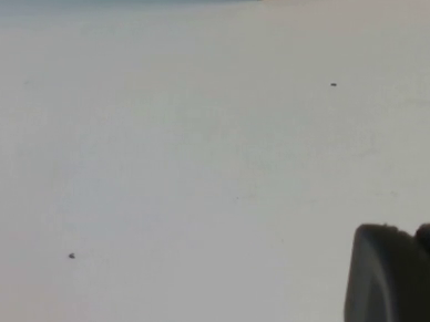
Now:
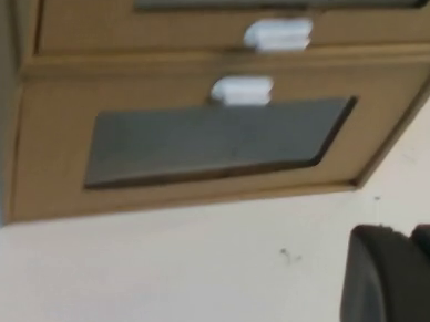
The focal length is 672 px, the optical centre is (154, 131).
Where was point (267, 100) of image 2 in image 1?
out of view
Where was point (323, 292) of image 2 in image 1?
out of view
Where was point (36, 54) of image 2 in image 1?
out of view
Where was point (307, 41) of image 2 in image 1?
out of view
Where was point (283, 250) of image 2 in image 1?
out of view
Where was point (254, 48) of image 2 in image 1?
out of view
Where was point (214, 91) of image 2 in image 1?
out of view
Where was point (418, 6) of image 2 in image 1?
out of view
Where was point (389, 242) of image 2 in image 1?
on the gripper
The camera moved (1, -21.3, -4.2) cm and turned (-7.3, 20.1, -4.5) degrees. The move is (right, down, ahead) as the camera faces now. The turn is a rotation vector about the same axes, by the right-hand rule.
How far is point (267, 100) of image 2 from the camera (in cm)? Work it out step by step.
Same point in image 1: out of view, so can't triangulate
Depth by eye ≈ 42.6 cm
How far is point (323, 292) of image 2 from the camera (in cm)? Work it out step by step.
Same point in image 1: out of view, so can't triangulate
Depth by eye ≈ 46.3 cm
